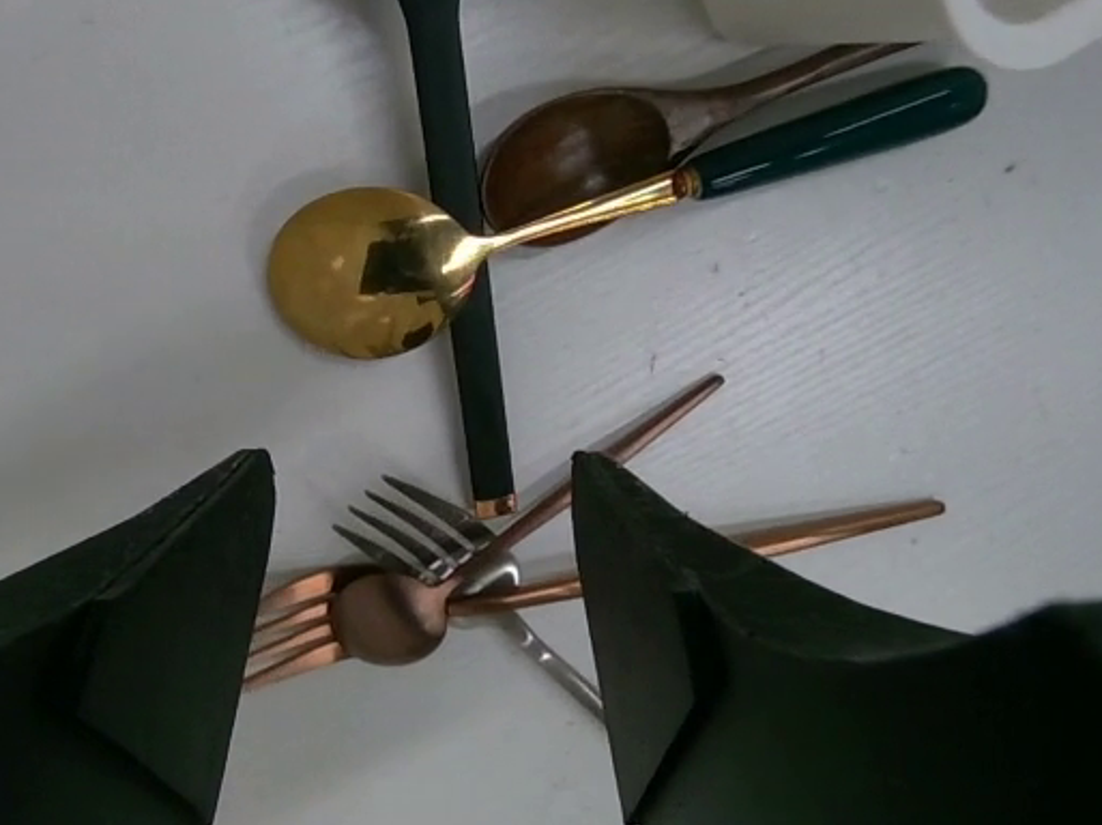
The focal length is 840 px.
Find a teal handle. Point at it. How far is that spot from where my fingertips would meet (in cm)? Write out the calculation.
Where the fingertips would meet: at (415, 469), depth ≈ 14.9 cm
Teal handle: at (918, 108), depth ≈ 20.2 cm
Forward = object depth − fingertip depth = 20.2 − 14.9 = 5.3 cm
Right of the fingertips ≈ 12.0 cm
Down from the fingertips ≈ -8.1 cm
Distance = √(forward² + right² + down²) = √(5.3² + 12.0² + (-8.1)²) = 15.4 cm
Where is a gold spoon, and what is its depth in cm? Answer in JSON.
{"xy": [372, 267], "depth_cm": 19.3}
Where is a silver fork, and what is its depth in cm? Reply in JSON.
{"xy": [430, 553], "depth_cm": 21.8}
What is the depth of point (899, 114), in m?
0.201
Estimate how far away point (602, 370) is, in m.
0.219
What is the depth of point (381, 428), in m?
0.213
